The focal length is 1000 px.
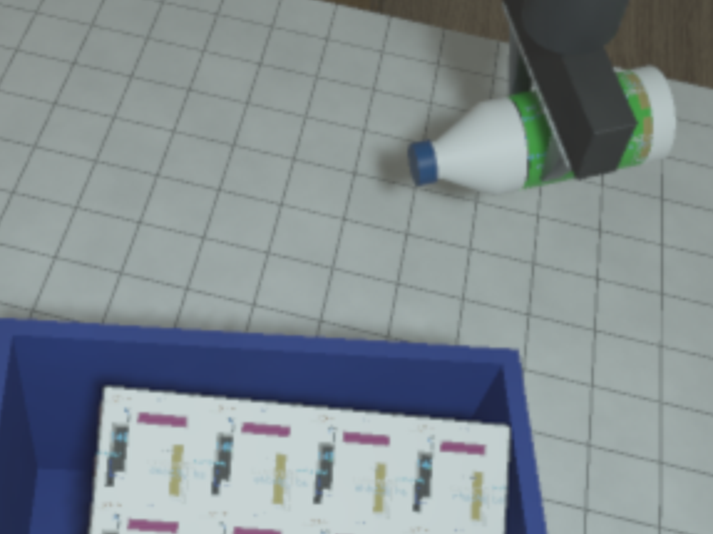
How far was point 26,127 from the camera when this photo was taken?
2.824 feet

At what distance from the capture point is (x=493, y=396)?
0.598 metres

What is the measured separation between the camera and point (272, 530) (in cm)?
50.0

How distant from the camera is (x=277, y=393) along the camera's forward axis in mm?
601

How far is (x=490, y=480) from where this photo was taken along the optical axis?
53.8 centimetres

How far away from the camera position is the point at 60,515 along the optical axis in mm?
649
